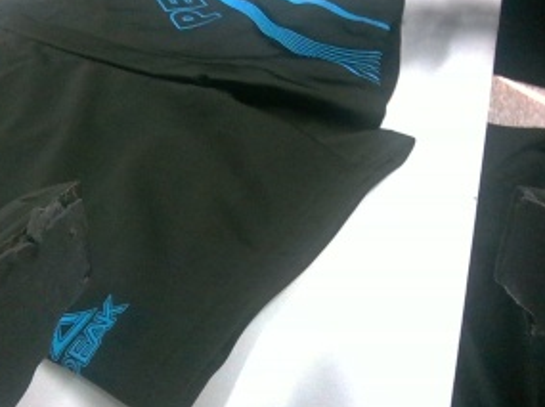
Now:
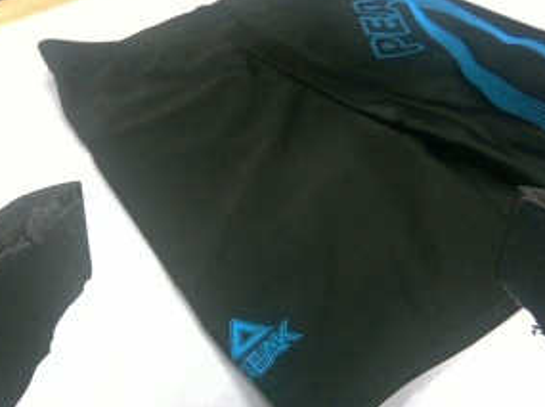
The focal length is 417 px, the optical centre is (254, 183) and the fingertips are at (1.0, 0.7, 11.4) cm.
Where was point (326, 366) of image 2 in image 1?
[162, 327]
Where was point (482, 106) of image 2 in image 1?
[281, 53]
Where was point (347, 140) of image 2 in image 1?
[155, 105]
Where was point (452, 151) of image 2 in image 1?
[258, 96]
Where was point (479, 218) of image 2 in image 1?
[296, 150]
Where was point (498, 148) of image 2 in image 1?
[298, 83]
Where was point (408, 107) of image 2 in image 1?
[211, 65]
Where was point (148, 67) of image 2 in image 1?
out of view
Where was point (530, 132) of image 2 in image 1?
[325, 68]
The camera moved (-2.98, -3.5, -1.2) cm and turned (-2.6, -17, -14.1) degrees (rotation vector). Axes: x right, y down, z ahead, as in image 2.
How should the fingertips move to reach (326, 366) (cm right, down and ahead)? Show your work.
Match in image 1: (162, 327)
Lens distortion: small
Corrected for the turn = (162, 327) rotated by (2.6, 17, 14.1) degrees = (258, 291)
Parallax in y = 291 - 366 = -75 px
Pixels from centre = 291 - 183 = 108 px
Depth = (focal length * move down - pixels from centre * move ahead) / parallax = (417 * (-3.5) - 108 * (-1.2)) / (-75) = (-1459.5 - (-129.6)) / (-75) = -1329.9 / (-75) = 17.7 cm
Right of the camera = (x - centre x) * depth / focal length = (326 - 254) * 17.7 / 417 = 3.1 cm
Down from the camera = (y - centre y) * depth / focal length = (366 - 183) * 17.7 / 417 = 7.8 cm
Offset = (right, down, depth) - fingertips = (3.1, 7.8, 17.7) - (1.0, 0.7, 11.4) = (2.1, 7.1, 6.3) cm
If I closed now, would that point be between the fingertips? no
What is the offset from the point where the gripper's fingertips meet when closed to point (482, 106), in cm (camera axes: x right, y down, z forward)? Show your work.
Match in image 1: (281, 53)
Lens distortion: small
Corrected for the turn = (281, 53) rotated by (2.6, 17, 14.1) degrees = (449, 48)
Parallax in y = 48 - 106 = -58 px
Pixels from centre = 48 - 183 = -135 px
Depth = (focal length * move down - pixels from centre * move ahead) / parallax = (417 * (-3.5) - (-135) * (-1.2)) / (-58) = (-1459.5 - 162) / (-58) = -1621.5 / (-58) = 28.0 cm
Right of the camera ≈ 15.5 cm
Down from the camera ≈ -5.3 cm
Offset = (right, down, depth) - fingertips = (15.5, -5.3, 28.0) - (1.0, 0.7, 11.4) = (14.5, -6.0, 16.6) cm
If I closed now, would that point be between the fingertips? no
